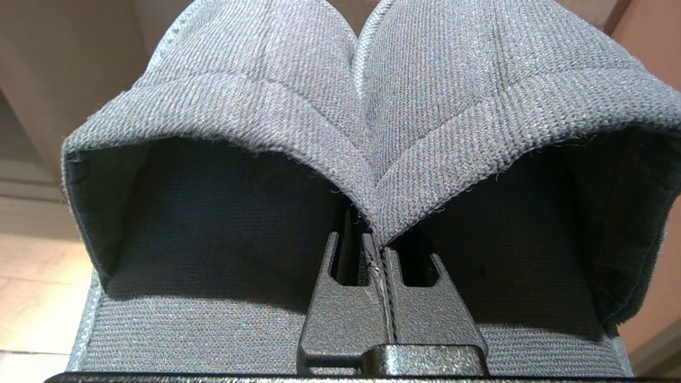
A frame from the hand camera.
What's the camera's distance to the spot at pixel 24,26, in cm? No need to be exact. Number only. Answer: 75
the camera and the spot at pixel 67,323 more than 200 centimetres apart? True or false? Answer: false
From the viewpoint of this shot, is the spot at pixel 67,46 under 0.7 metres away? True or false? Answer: false
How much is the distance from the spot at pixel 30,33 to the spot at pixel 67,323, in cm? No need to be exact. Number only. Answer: 65
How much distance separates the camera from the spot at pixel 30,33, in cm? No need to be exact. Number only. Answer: 77
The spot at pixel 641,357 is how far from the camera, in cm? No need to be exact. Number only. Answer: 47
